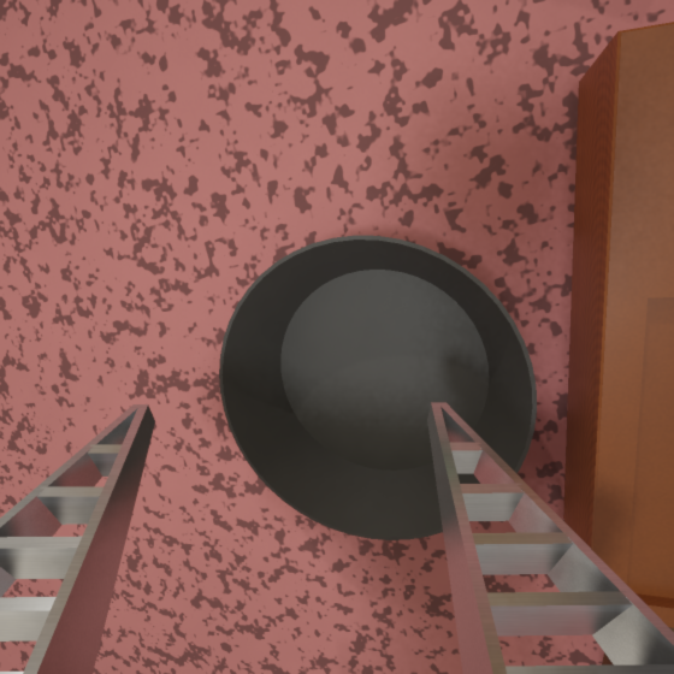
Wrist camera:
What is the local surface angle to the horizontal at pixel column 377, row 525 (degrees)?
~64°

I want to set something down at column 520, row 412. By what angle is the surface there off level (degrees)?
~64°

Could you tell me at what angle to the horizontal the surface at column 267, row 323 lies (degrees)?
~64°

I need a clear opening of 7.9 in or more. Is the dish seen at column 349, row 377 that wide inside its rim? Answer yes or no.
no

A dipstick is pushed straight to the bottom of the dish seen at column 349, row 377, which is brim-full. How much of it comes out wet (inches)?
~0.9 in

